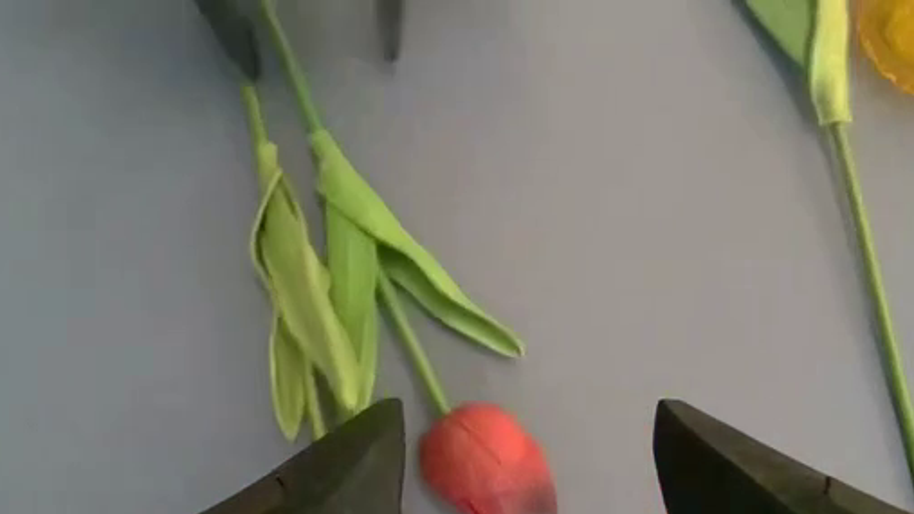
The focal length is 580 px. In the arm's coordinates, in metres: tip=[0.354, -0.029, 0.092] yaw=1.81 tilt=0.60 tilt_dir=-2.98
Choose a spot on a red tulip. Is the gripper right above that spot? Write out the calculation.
Red tulip: at (480, 457)
Going straight down, the gripper lands at: (502, 443)
Gap right in the picture ≈ -0.007 m
Gap up in the picture ≈ -0.004 m
Picture right, in the arm's axes = (cos(yaw), sin(yaw)) = (cos(1.81), sin(1.81)) = (-0.237, 0.972)
Picture up, in the arm's axes = (-sin(yaw), cos(yaw)) = (-0.972, -0.237)
Move = gap right · picture right + gap up · picture up = -0.007 · (-0.237, 0.972) + (-0.004) · (-0.972, -0.237) = (0.006, -0.006) m
Goal = tip + move = (0.354, -0.029) + (0.006, -0.006) = (0.360, -0.035) m
Distance to move = √(0.006² + (-0.006)²) = 0.008 m
Lined up (within 0.02 m)? 0.008 < 0.02, so yes
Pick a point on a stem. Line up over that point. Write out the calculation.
Stem: at (889, 348)
Going straight down, the gripper lands at: (502, 443)
Gap right in the picture ≈ 0.149 m
Gap up in the picture ≈ 0.036 m
Picture right, in the arm's axes = (cos(yaw), sin(yaw)) = (cos(1.81), sin(1.81)) = (-0.237, 0.972)
Picture up, in the arm's axes = (-sin(yaw), cos(yaw)) = (-0.972, -0.237)
Move = gap right · picture right + gap up · picture up = 0.149 · (-0.237, 0.972) + 0.036 · (-0.972, -0.237) = (-0.070, 0.136) m
Goal = tip + move = (0.354, -0.029) + (-0.070, 0.136) = (0.284, 0.107) m
Distance to move = √((-0.070)² + 0.136²) = 0.153 m
Lined up before the move (within 0.02 m)? 0.153 ≥ 0.02, so no
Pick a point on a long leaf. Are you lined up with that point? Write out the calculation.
Long leaf: at (352, 199)
Going straight down, the gripper lands at: (502, 443)
Gap right in the picture ≈ -0.052 m
Gap up in the picture ≈ 0.085 m
Picture right, in the arm's axes = (cos(yaw), sin(yaw)) = (cos(1.81), sin(1.81)) = (-0.237, 0.972)
Picture up, in the arm's axes = (-sin(yaw), cos(yaw)) = (-0.972, -0.237)
Move = gap right · picture right + gap up · picture up = -0.052 · (-0.237, 0.972) + 0.085 · (-0.972, -0.237) = (-0.070, -0.071) m
Goal = tip + move = (0.354, -0.029) + (-0.070, -0.071) = (0.284, -0.100) m
Distance to move = √((-0.070)² + (-0.071)²) = 0.100 m
Lined up (within 0.02 m)? 0.100 ≥ 0.02, so no
